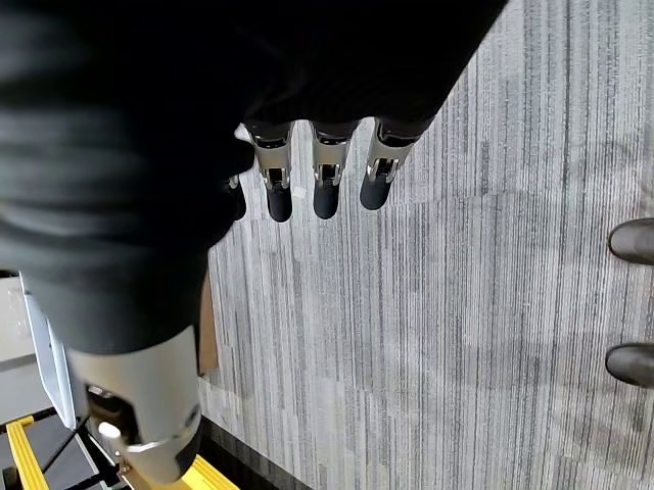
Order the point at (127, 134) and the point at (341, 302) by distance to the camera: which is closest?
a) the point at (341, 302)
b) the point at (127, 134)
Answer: b
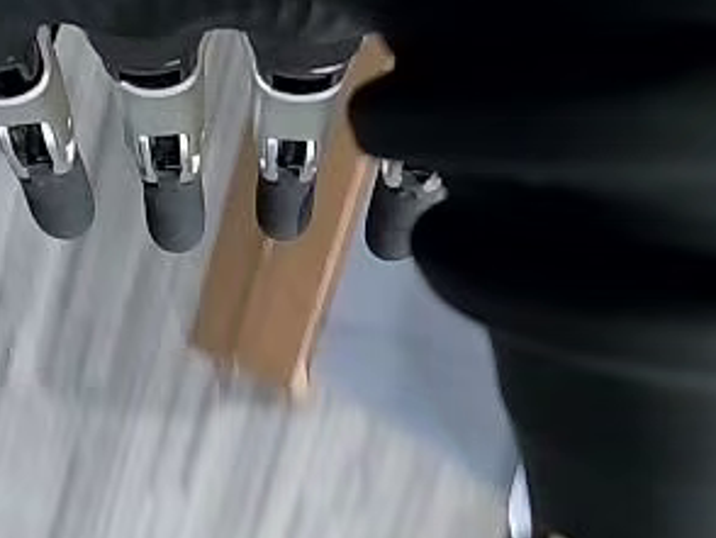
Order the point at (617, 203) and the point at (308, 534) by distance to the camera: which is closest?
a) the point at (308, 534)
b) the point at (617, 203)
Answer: b
